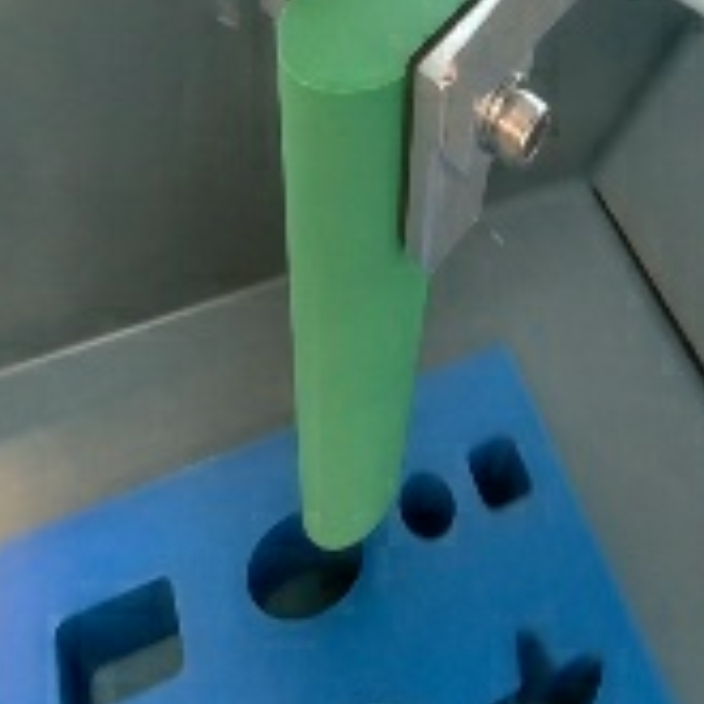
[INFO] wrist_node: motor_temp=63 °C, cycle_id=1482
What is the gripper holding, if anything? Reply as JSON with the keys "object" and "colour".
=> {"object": "peg", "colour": "green"}
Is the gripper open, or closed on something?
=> Closed on something
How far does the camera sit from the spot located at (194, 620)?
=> Estimated at 0.244 m.
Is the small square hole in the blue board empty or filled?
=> Empty
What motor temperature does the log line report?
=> The log line reports a motor temperature of 63 °C.
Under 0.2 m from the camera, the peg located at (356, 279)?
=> yes
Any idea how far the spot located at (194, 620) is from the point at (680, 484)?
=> Around 0.238 m, point to point.
